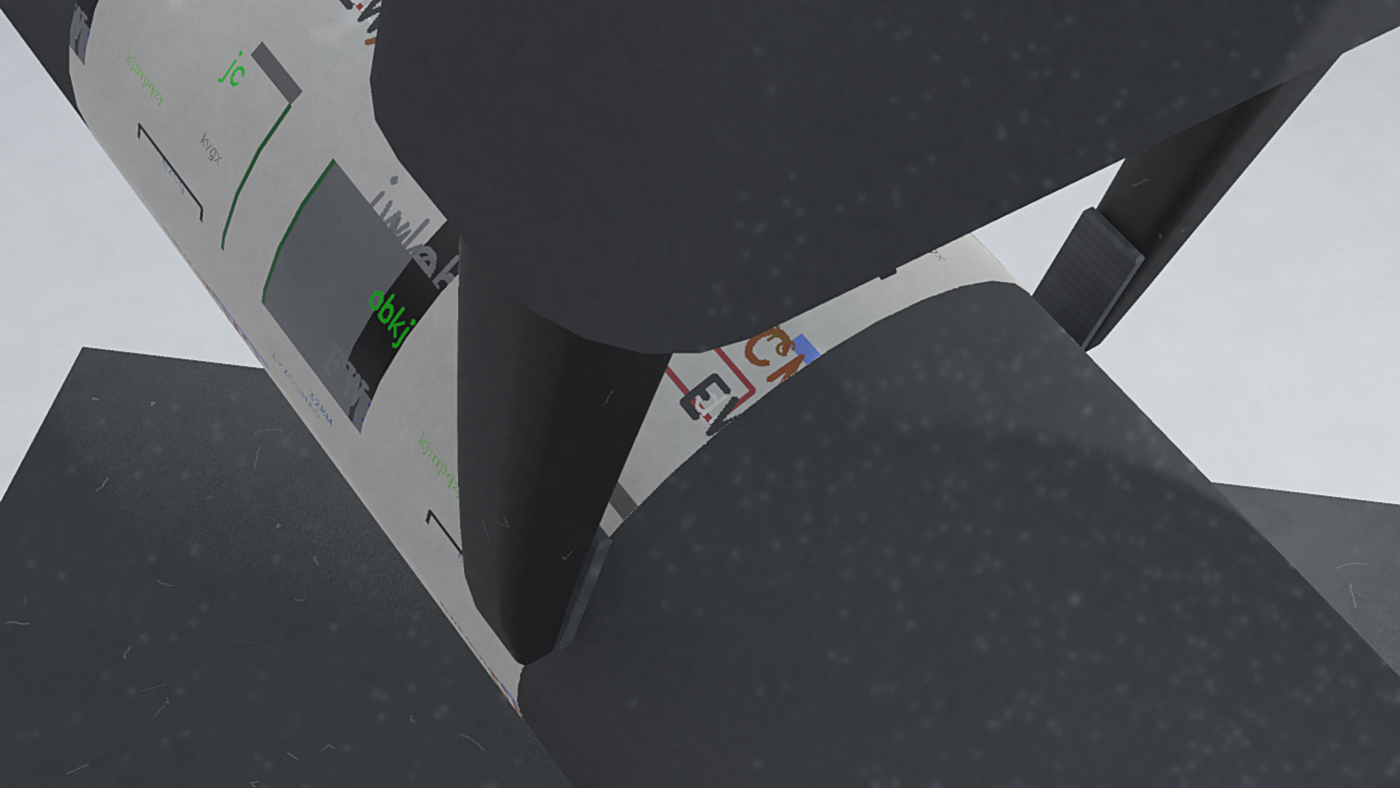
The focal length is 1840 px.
Question: Is point (229, 332) further back in the scene than point (1198, 659)? True or false?
Answer: True

Question: Give me the range from the camera to point (536, 534). I need it in inches. Round it.
Answer: 7 inches

Question: What distance is point (107, 175) from the camera at? I need it in inches. Round it.
Answer: 73 inches

Question: Tell which is farther away: point (418, 267) or point (1164, 13).
Answer: Point (418, 267)

